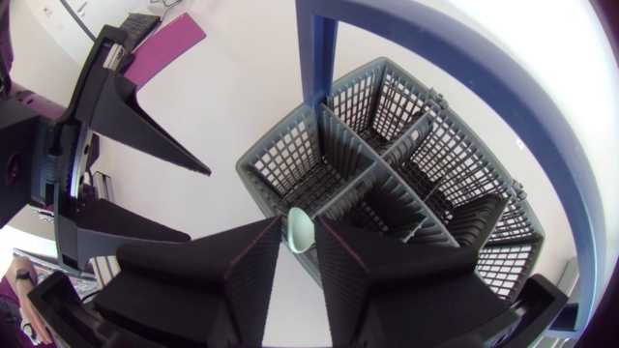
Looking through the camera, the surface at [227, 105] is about 31.4 cm away.
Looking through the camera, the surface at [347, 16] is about 6.2 cm away.
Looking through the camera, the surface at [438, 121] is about 15.2 cm away.
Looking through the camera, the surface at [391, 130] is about 22.4 cm away.
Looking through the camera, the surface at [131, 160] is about 31.2 cm away.
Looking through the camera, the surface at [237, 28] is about 39.5 cm away.
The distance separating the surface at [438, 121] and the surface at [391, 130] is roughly 7.3 cm.
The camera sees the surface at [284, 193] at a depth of 24.2 cm.
